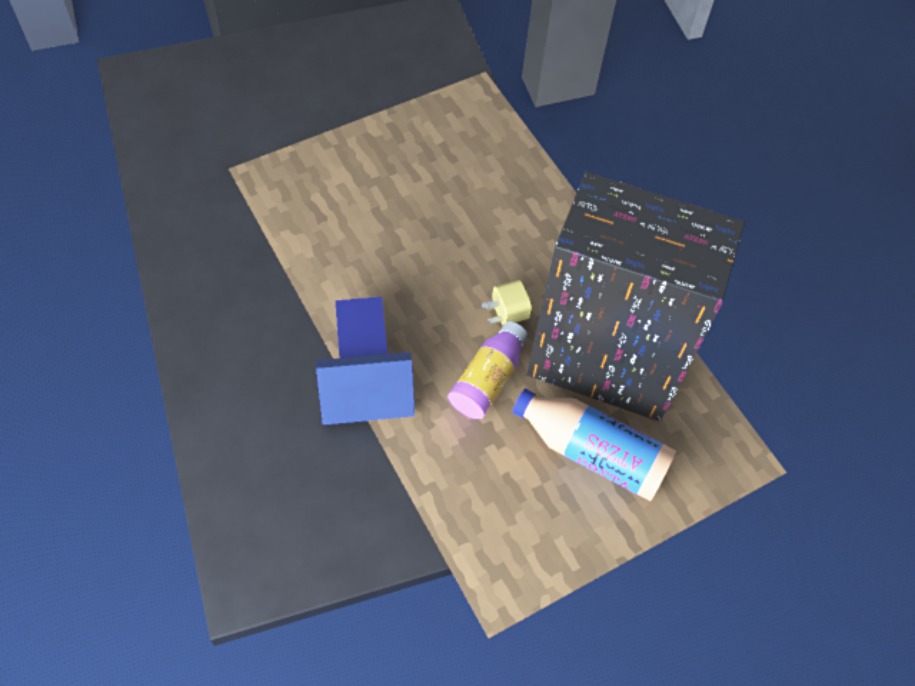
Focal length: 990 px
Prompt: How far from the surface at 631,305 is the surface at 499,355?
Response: 194 mm

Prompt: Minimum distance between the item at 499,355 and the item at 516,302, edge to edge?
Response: 8 mm

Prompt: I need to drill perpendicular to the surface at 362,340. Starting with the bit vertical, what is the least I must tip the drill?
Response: 0°

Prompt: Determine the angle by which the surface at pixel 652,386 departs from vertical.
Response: 0°

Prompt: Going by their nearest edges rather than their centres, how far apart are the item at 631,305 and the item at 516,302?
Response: 20 mm

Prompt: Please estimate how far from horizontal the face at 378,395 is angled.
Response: 62°

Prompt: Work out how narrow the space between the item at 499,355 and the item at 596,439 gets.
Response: 24 mm

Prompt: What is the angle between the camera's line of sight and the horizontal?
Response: 60°

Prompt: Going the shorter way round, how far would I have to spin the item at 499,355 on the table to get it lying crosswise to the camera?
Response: 59°

